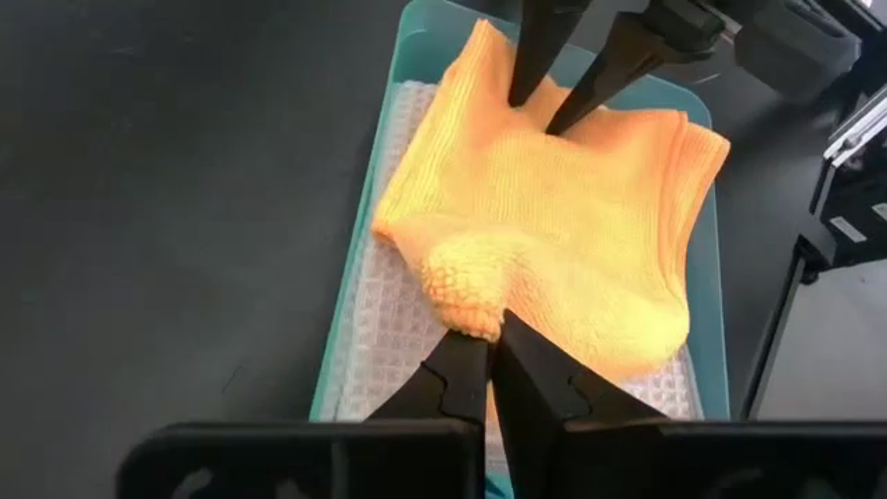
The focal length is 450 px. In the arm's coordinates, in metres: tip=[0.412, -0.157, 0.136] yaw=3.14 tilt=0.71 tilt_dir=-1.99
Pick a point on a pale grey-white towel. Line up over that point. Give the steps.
Pale grey-white towel: at (383, 333)
Where the gripper would land: (394, 358)
Gap right in the image ~ -0.005 m
Gap up in the image ~ 0.012 m
Image right, in the arm's axes = (cos(yaw), sin(yaw)) = (cos(3.14), sin(3.14)) = (-1.000, 0.002)
Image up, in the arm's axes = (-sin(yaw), cos(yaw)) = (-0.002, -1.000)
Move = gap right * image right + gap up * image up = -0.005 * (-1.000, 0.002) + 0.012 * (-0.002, -1.000) = (0.005, -0.012) m
New position = tip + move = (0.412, -0.157) + (0.005, -0.012) = (0.417, -0.169) m
Distance to move = sqrt(0.005**2 + (-0.012)**2) = 0.013 m
Lined up to begin with (within 0.02 m)? 0.013 < 0.02, so yes
